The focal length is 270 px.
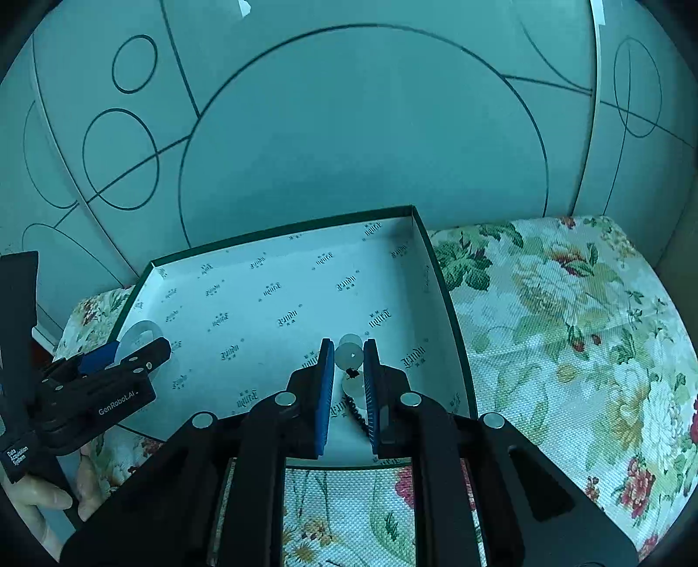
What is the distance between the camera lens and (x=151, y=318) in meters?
0.26

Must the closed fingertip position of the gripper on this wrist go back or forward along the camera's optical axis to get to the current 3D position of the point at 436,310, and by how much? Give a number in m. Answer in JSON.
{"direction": "forward", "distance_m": 0.062}

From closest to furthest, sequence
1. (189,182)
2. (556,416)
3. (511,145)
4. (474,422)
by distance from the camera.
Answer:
(474,422)
(556,416)
(511,145)
(189,182)

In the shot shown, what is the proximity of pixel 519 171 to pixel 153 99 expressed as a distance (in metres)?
0.43

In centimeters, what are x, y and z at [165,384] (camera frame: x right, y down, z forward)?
(-17.1, 9.6, 19.3)

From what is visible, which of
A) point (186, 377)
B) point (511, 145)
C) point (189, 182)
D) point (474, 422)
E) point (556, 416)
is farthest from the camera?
point (189, 182)

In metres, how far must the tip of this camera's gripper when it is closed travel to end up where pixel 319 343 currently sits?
0.08

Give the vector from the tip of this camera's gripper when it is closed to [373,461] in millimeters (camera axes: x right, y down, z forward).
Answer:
(13, 72, 7)

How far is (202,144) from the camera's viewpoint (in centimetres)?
23.0

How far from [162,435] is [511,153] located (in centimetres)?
45.0

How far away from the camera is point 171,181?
0.839ft

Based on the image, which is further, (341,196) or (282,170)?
(341,196)

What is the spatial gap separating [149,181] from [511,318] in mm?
412

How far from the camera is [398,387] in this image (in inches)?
3.42

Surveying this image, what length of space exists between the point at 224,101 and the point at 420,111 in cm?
19.4

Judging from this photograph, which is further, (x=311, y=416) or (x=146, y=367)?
(x=146, y=367)

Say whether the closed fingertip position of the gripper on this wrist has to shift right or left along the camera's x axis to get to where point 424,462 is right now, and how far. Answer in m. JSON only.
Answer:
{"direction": "right", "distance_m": 0.017}

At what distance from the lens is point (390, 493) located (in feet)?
0.40

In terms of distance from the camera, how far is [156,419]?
16.9 centimetres

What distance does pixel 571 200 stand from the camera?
278 millimetres

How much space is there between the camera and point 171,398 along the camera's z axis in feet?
0.60

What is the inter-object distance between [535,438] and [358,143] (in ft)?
0.95

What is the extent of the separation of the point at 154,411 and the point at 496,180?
0.43 m

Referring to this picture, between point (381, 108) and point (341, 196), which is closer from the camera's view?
point (381, 108)

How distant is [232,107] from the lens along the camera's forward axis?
20.6 centimetres

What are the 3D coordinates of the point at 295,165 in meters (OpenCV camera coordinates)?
(-0.056, -0.121, 0.259)

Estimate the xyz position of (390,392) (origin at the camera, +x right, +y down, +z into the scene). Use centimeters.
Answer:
(1.4, 3.7, 8.5)
